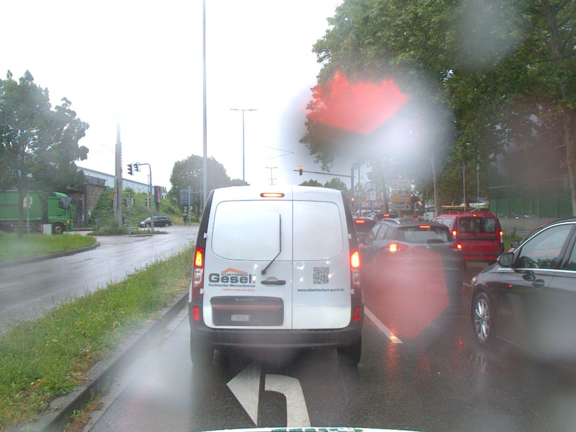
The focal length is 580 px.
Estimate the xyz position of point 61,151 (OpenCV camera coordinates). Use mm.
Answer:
(-12167, -3288, 31128)

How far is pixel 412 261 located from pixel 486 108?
13.9m

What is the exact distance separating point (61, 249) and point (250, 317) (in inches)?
940

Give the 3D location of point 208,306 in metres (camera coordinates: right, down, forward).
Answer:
(-0.75, 0.81, 5.47)

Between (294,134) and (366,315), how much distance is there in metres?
1.77

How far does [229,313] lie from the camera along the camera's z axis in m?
5.47

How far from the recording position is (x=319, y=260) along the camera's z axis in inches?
216

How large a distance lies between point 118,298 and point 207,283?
344cm

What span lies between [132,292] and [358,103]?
2502 centimetres

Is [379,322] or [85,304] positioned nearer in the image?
[379,322]

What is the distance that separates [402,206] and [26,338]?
1542 inches

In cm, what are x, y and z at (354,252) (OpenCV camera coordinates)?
(63, 33, 554)

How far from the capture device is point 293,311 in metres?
5.44

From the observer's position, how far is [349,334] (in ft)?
18.0

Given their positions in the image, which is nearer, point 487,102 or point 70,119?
point 487,102

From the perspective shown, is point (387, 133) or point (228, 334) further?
point (387, 133)

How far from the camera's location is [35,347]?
5.71m

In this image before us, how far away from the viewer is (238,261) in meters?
5.48

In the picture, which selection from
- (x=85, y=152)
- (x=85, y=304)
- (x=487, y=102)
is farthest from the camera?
(x=85, y=152)

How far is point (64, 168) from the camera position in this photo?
3063 centimetres

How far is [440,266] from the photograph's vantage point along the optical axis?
1139 cm

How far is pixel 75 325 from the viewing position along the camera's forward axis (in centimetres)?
674

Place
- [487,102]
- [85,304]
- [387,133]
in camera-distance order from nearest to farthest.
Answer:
[85,304] → [487,102] → [387,133]
